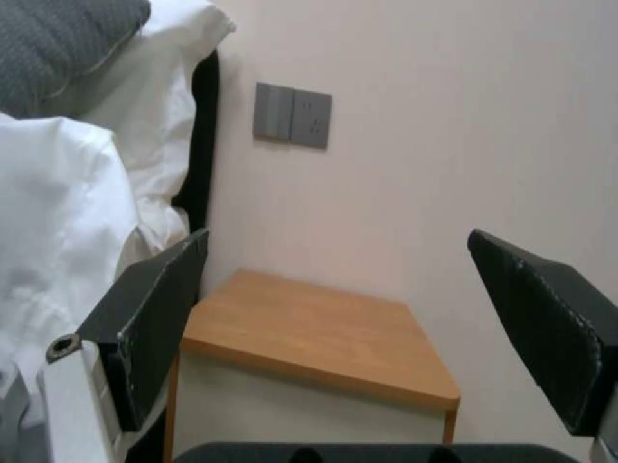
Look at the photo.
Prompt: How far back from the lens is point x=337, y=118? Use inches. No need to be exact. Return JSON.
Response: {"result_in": 28}

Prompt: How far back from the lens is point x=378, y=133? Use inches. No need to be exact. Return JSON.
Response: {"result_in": 28}

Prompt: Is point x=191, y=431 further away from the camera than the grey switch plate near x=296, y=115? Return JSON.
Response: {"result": false}

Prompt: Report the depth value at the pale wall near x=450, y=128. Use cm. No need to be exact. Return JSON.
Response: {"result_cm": 70}

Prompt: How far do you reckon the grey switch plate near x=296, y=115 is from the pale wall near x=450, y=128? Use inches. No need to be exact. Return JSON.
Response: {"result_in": 14}

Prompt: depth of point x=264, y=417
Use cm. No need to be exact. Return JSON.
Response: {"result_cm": 42}

